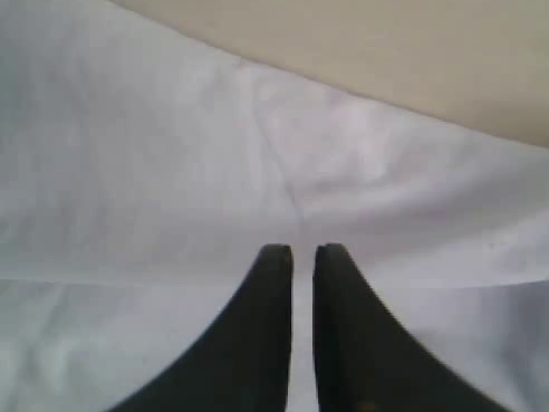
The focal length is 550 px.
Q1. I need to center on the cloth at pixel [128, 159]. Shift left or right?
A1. left

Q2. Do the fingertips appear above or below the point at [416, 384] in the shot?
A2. above

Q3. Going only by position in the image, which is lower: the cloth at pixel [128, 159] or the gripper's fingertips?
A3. the gripper's fingertips

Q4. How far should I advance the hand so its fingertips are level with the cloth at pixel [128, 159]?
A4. 12.4 cm

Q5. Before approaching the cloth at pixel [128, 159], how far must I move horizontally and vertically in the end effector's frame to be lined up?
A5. left: 7.5 cm / down: 2.4 cm

